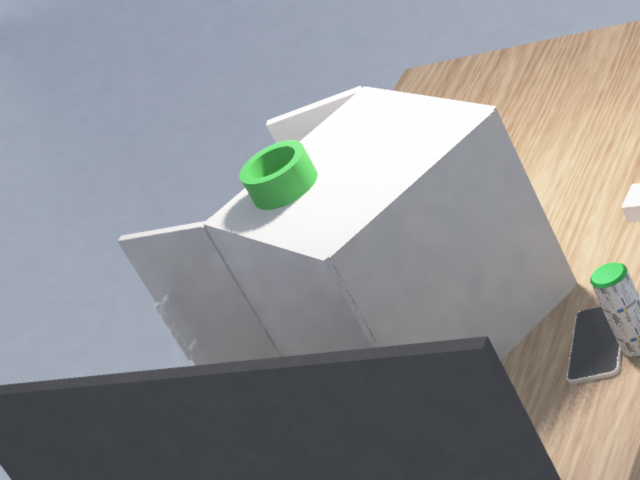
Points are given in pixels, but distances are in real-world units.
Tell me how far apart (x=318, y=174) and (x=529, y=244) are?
0.325 m

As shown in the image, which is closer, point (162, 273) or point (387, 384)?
point (387, 384)

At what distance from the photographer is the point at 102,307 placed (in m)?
4.699

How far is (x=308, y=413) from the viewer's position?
1944 mm

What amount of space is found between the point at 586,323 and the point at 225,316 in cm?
55.7

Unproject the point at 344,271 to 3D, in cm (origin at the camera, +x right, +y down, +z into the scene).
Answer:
(3.3, 4.2, 218.8)

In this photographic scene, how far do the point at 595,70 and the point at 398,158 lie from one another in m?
0.787

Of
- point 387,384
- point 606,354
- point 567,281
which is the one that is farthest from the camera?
point 567,281

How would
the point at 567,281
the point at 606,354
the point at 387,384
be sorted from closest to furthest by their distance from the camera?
1. the point at 387,384
2. the point at 606,354
3. the point at 567,281

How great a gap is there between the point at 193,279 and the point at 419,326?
398 millimetres

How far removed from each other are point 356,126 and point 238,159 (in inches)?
104.76

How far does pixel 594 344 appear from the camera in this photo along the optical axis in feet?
7.553

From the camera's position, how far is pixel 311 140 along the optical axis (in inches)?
97.56

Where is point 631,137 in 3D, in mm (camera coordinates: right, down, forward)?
(521, -171, 2721)

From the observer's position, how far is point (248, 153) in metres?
5.092

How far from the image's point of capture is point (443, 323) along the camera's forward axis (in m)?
2.307

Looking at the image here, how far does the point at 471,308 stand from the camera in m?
2.334

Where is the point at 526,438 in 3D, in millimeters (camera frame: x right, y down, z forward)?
(232, 223, 1827)

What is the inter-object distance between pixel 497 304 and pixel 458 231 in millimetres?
140

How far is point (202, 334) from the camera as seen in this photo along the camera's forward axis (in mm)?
2566

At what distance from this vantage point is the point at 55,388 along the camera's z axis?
2109 mm

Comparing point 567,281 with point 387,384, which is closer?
point 387,384
